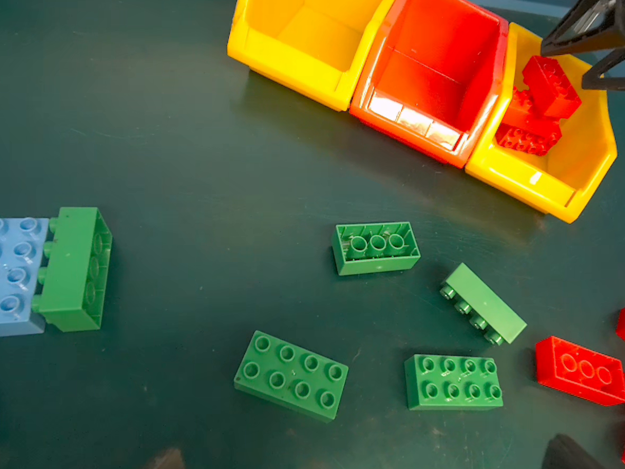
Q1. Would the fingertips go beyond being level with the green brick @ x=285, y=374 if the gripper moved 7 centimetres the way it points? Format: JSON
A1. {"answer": false}

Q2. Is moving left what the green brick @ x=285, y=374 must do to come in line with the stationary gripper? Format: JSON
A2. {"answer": false}

